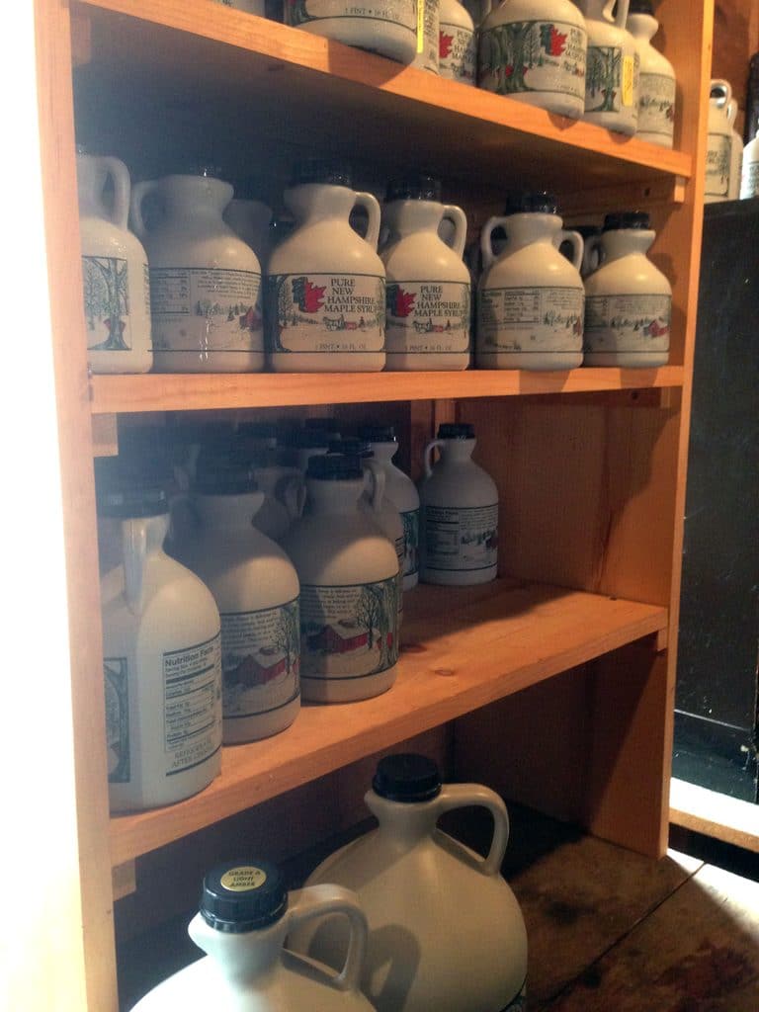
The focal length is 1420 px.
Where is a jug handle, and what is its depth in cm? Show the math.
Position in the image: (326, 907)
Opposite edges: (311, 885), (357, 988)
Size in the image = √((357 − 311)² + (988 − 885)²) = 113 px
Actual size ≈ 8.6 cm
Depth = focal length × actual size / size in the image = 1420 × 8.6 / 113 = 108.1 cm
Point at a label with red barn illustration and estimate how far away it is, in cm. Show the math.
Position in the image: (260, 660)
Opposite edges: (248, 716), (271, 608)
Size in the image = √((271 − 248)² + (716 − 608)²) = 110 px
Actual size ≈ 8.5 cm
Depth = focal length × actual size / size in the image = 1420 × 8.5 / 110 = 109.7 cm
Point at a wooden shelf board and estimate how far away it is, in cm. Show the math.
Position in the image: (353, 385)
Opposite edges: (90, 393), (681, 378)
Size in the image = √((681 − 90)² + (393 − 378)²) = 591 px
Actual size ≈ 44.6 cm
Depth = focal length × actual size / size in the image = 1420 × 44.6 / 591 = 107.2 cm
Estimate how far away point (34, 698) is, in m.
0.985
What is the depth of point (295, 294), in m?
1.102
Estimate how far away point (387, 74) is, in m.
1.096
